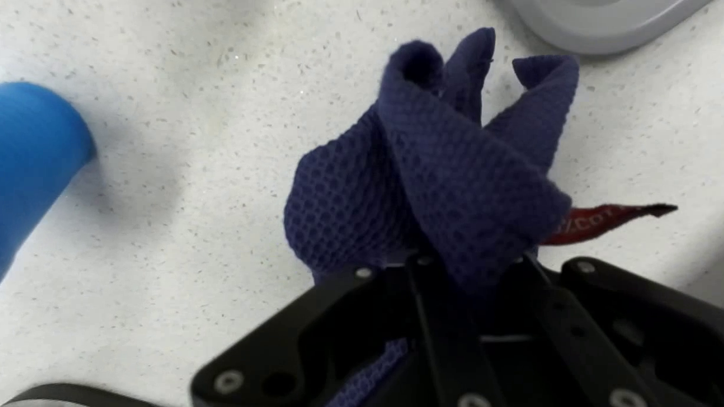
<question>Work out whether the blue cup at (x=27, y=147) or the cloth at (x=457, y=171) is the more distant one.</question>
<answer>The blue cup is further away.</answer>
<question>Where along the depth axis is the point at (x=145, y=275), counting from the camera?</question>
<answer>Depth: 307mm.</answer>
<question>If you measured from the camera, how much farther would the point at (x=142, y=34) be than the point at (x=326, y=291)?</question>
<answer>Something like 110mm.</answer>
